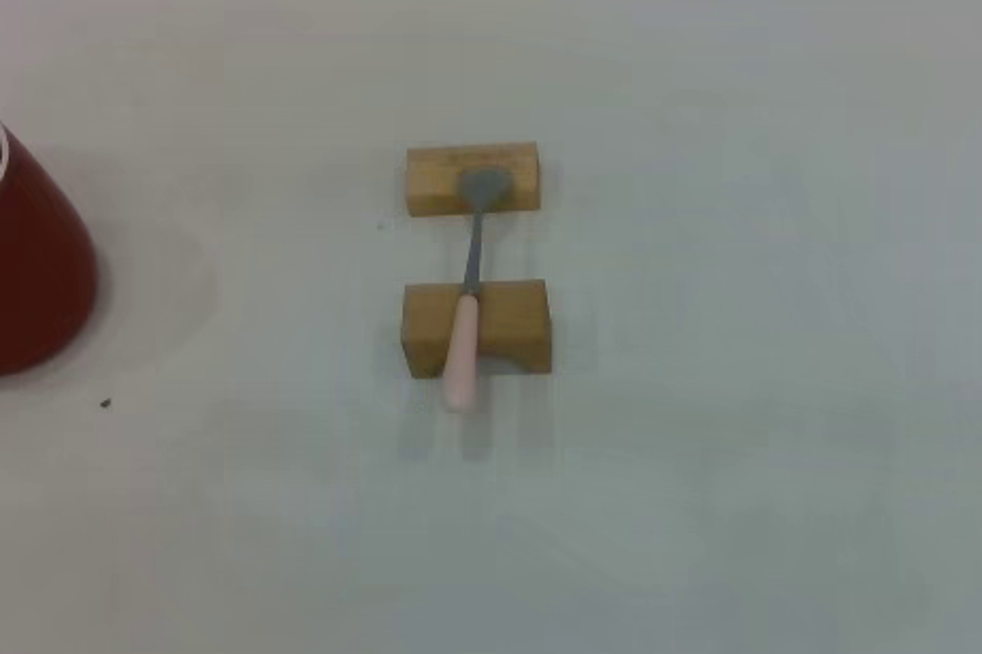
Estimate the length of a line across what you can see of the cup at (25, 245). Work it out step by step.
Physical size: about 9.4 cm
Endpoints: (25, 145), (25, 371)
Size in the image = 371 - 145 = 226 px
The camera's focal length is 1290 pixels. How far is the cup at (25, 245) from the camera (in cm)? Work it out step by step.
Distance from the camera = focal length * physical size / size in the image = 1290 * 9.4 / 226 = 53.7 cm
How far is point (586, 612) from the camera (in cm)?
50.3
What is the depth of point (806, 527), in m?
0.520
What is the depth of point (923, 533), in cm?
51.8
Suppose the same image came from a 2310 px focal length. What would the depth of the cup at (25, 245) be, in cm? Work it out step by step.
Distance from the camera = focal length * physical size / size in the image = 2310 * 9.4 / 226 = 96.1 cm
